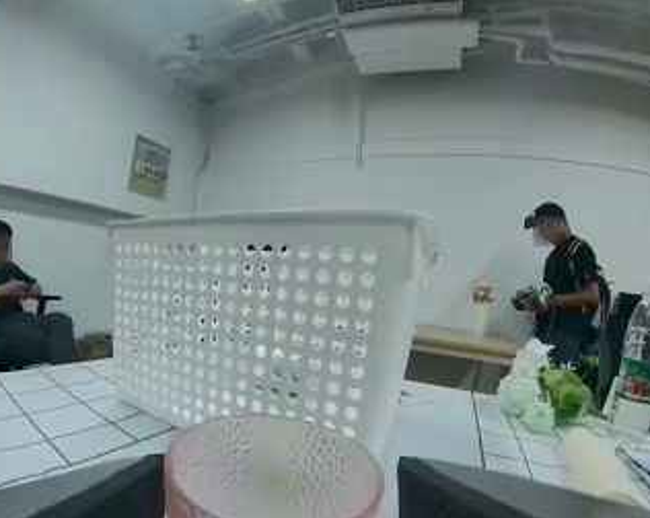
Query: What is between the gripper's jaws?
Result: A pinkish textured cup
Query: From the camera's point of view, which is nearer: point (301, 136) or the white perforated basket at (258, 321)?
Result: white perforated basket at (258, 321)
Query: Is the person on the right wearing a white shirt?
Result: No, the person on the right is wearing a dark shirt.
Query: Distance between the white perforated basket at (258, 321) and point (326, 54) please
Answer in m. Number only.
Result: 3.50
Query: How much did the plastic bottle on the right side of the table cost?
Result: Can't tell from the photo
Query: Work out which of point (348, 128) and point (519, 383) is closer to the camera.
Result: point (519, 383)
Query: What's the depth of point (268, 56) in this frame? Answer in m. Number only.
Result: 3.16
